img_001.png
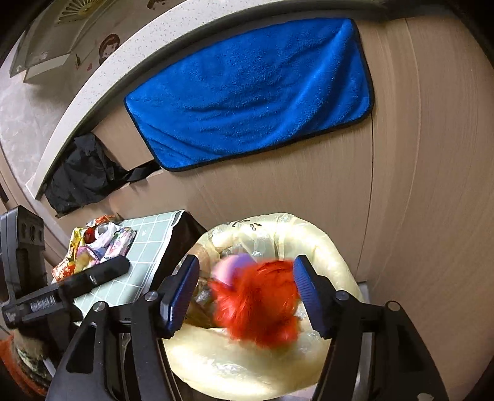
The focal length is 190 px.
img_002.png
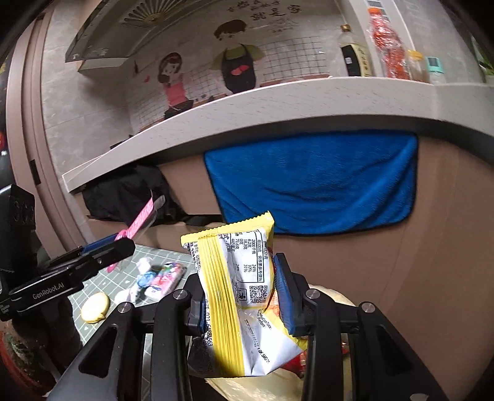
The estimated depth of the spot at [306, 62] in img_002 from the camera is 594 millimetres.
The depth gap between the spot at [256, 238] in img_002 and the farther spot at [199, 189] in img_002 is 274 millimetres.
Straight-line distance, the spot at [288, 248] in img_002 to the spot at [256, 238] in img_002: 284 millimetres.
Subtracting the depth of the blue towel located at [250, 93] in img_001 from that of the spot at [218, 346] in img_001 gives -71 millimetres.
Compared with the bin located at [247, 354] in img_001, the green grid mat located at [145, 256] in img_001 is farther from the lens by 178 millimetres.
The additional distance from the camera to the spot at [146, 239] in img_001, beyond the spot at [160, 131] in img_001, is 89 millimetres.
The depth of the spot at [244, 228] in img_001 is 279 millimetres.
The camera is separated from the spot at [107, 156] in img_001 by 322 millimetres.
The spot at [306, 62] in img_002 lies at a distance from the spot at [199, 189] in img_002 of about 712 millimetres.
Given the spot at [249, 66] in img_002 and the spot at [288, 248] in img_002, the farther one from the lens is the spot at [249, 66] in img_002.
